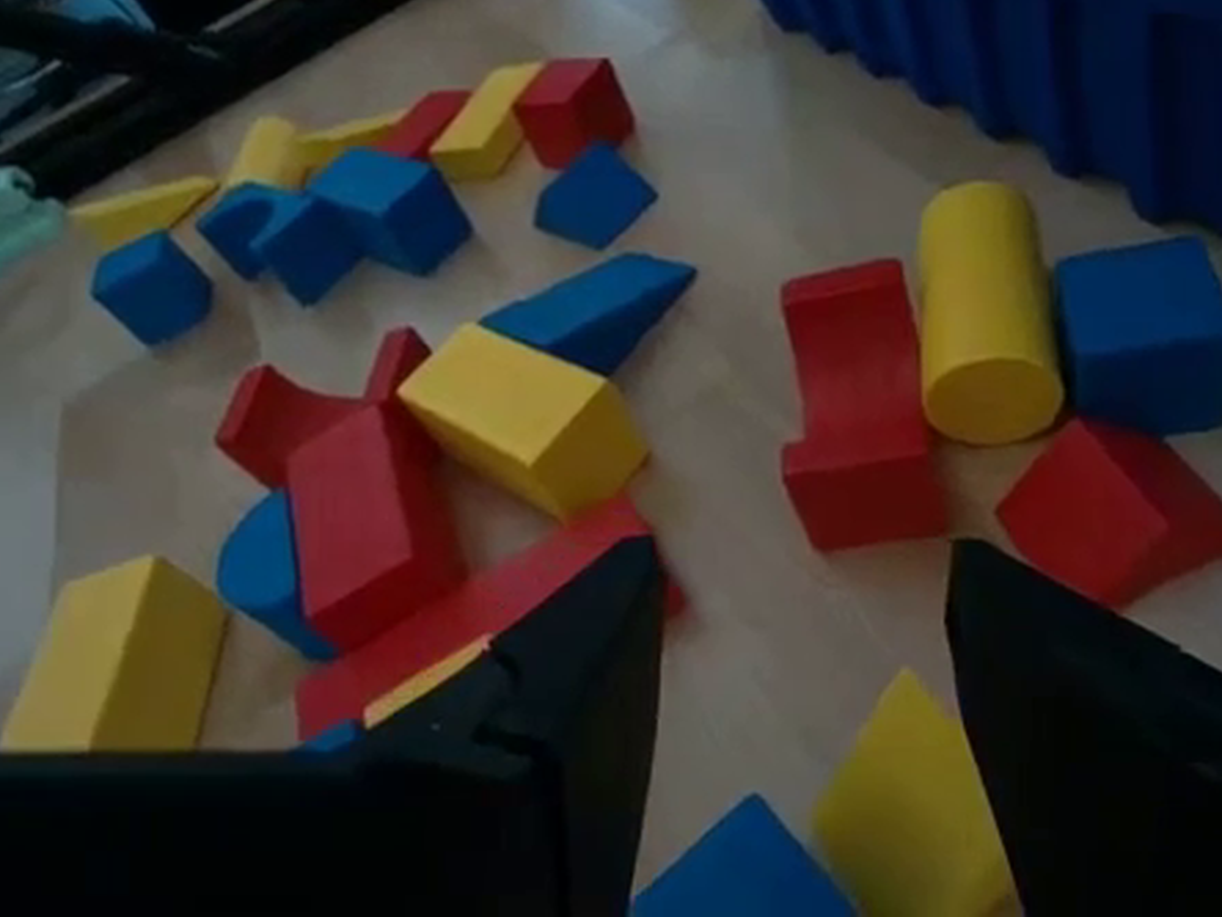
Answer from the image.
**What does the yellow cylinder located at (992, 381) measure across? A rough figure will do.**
3 centimeters.

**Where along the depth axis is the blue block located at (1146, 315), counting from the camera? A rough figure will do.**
18 centimeters.

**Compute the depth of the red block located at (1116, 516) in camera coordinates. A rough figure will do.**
17 centimeters.

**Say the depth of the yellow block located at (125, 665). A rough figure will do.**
21 centimeters.

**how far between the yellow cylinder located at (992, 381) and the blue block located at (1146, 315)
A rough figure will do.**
3 centimeters.

